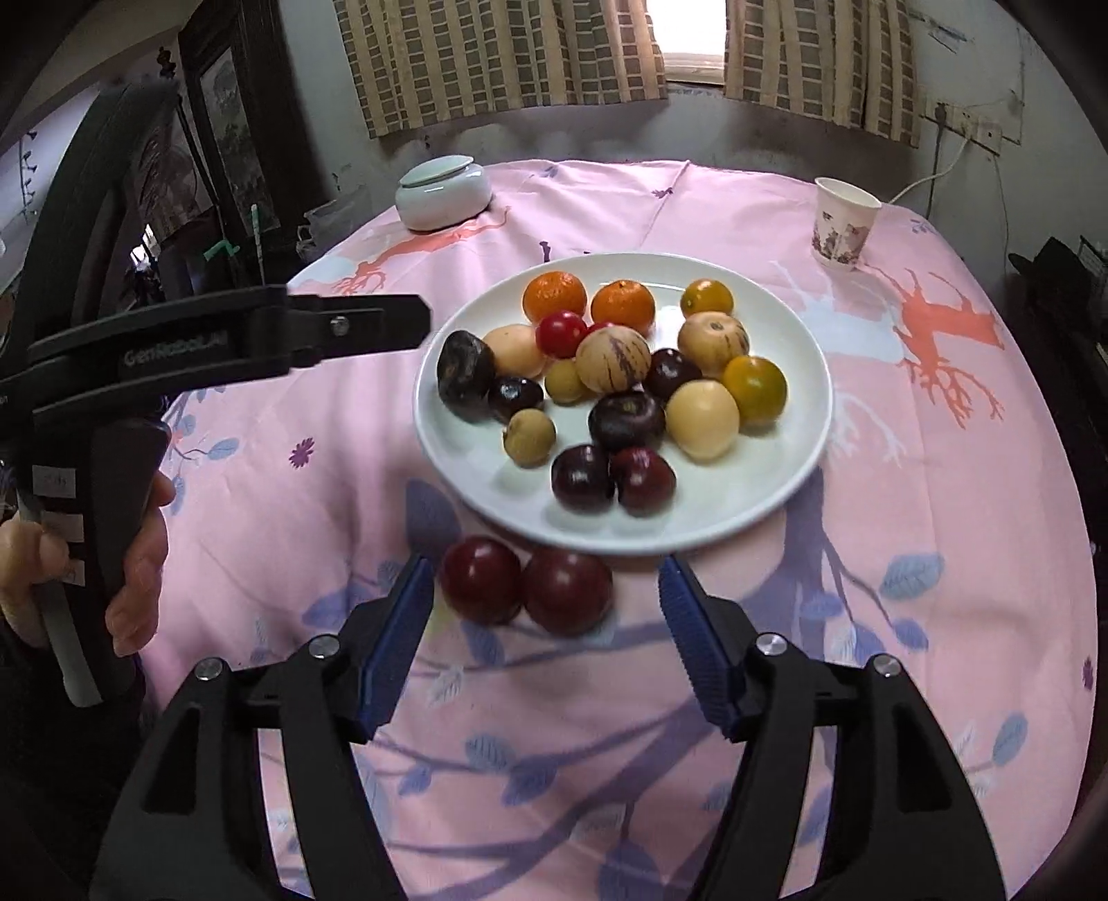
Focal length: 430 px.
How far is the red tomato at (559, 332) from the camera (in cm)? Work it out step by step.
True size ≈ 3.1 cm
Opposite edges: (548, 355), (571, 311)
Size in pixels = √((571 − 548)² + (355 − 311)²) = 50 px
Distance = focal length × true size ÷ size in pixels = 430 × 3.1 ÷ 50 = 26.7 cm
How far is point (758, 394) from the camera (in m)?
0.20
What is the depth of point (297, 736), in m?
0.05
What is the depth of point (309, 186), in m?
1.25
